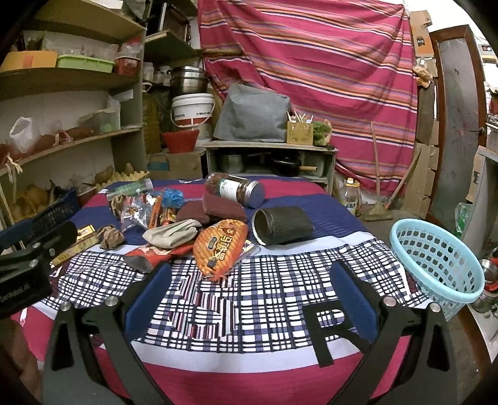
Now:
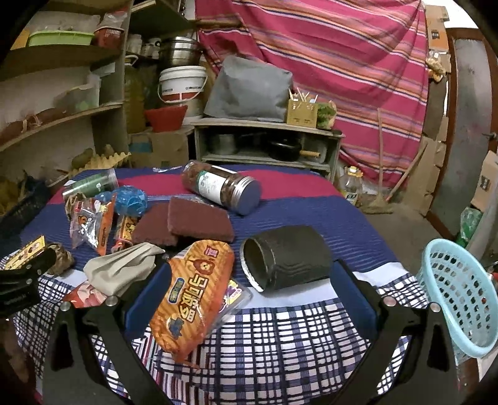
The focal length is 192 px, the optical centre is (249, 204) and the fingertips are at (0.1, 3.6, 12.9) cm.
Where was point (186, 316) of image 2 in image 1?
[218, 257]
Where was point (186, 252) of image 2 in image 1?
[217, 224]
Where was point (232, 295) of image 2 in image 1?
[248, 247]
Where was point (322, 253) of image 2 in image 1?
[304, 218]
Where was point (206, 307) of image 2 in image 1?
[231, 252]
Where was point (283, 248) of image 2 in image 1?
[278, 214]
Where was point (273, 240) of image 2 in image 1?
[272, 210]
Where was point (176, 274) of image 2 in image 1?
[212, 234]
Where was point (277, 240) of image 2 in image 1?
[274, 210]
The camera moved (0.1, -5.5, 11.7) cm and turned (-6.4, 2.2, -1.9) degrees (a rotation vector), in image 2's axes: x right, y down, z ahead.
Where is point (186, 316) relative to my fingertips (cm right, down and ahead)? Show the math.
In image 1: (218, 257)
Lens distortion: too large to triangulate
Estimated depth ≈ 13.5 cm
Right of the camera ≈ -5.3 cm
Down from the camera ≈ 9.4 cm
Offset = (right, down, depth) − fingertips = (-5.3, 9.4, 13.5) − (0.1, 3.6, 12.9) = (-5.4, 5.8, 0.6) cm
Between the fingers? no
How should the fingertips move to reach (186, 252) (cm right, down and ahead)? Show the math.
In image 1: (217, 224)
Lens distortion: small
With the camera's turn undone = (217, 224) rotated by (6.4, -2.2, 1.9) degrees = (209, 201)
Disparity in y = 201 − 252 = -51 px
Pixels from centre = 201 − 204 = -3 px
Depth = (focal length × move down − pixels from centre × move ahead) ÷ disparity = (192 × (-5.5) − (-3) × 11.7) ÷ (-51) = (-1056 − (-35.1)) ÷ (-51) = -1020.9 ÷ (-51) = 20.0 cm
Right of the camera ≈ -7.0 cm
Down from the camera ≈ 5.3 cm
Offset = (right, down, depth) − fingertips = (-7.0, 5.3, 20.0) − (0.1, 3.6, 12.9) = (-7.1, 1.7, 7.1) cm
Between the fingers? no
